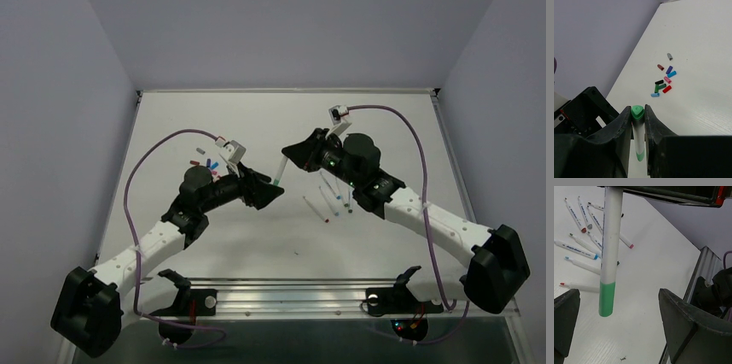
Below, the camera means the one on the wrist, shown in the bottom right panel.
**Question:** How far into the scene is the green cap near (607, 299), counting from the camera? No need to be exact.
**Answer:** 0.15 m

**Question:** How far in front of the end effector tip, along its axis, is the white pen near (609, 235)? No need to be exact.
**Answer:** 0.02 m

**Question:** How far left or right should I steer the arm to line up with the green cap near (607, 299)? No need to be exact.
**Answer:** 0.01 m left

